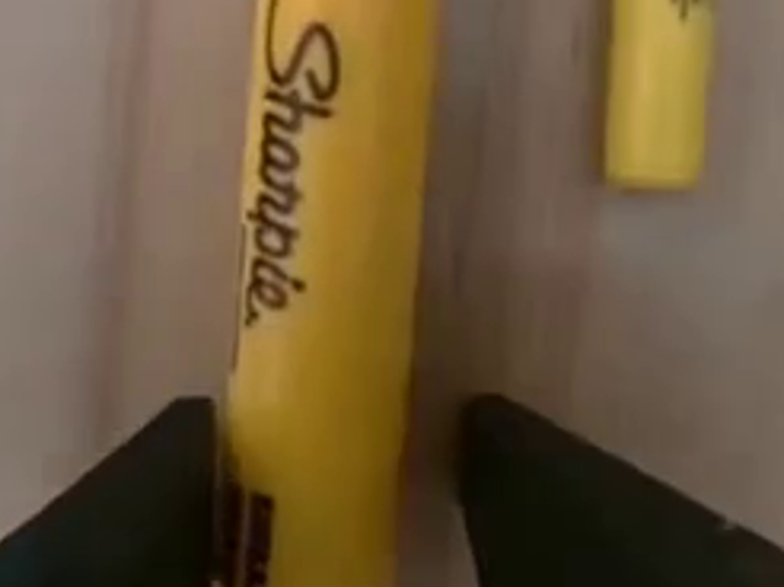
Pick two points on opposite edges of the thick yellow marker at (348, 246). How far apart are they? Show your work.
True span ≈ 1.6 cm
Endpoints: (240, 239), (418, 252)
Span in the image = √((418 - 240)² + (252 - 239)²) = 178 px
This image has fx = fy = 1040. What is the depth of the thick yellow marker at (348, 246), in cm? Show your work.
Depth = focal length × true span / span in the image = 1040 × 1.6 / 178 = 9.3 cm
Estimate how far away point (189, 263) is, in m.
0.107
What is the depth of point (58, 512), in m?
0.078
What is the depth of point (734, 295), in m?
0.103
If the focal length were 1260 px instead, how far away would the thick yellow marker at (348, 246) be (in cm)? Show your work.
Depth = focal length × true span / span in the image = 1260 × 1.6 / 178 = 11.3 cm
